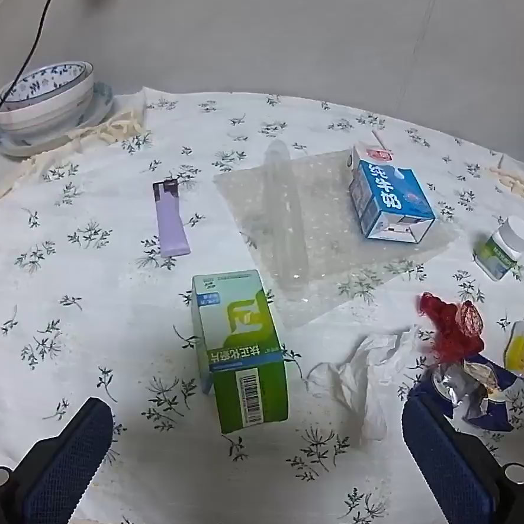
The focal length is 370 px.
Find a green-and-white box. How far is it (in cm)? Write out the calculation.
Location: (238, 343)
Edges: (228, 273), (250, 425)
Span in pixels = √((250 − 228)² + (425 − 273)²) = 154 px
Real span ≈ 10.6 cm
Distance = focal length × real span ÷ span in pixels = 370 × 10.6 ÷ 154 = 25.5 cm
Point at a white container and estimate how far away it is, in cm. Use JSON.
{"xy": [504, 246], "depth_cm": 31.6}
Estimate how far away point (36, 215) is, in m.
0.329
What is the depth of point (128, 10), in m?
0.361
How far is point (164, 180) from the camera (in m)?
0.370
